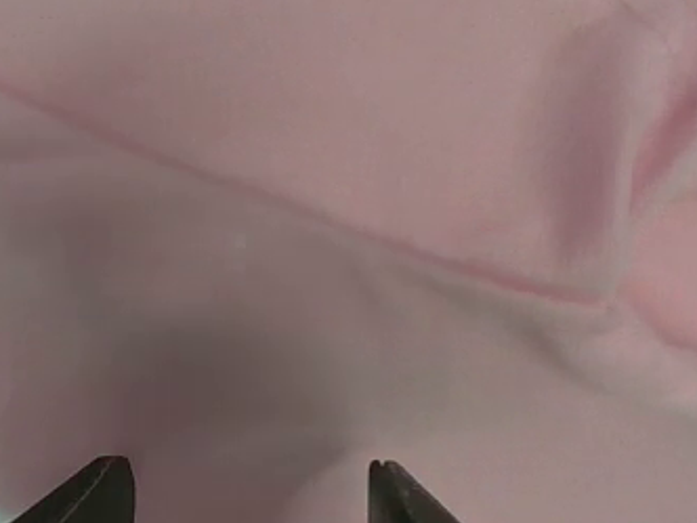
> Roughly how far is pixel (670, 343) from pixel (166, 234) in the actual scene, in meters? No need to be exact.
0.10 meters
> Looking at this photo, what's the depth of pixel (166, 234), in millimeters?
143 millimeters
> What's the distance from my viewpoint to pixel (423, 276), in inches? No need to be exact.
6 inches
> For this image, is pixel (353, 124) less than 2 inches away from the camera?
No
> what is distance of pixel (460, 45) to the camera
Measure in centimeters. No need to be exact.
14 centimeters
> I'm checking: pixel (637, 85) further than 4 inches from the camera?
Yes
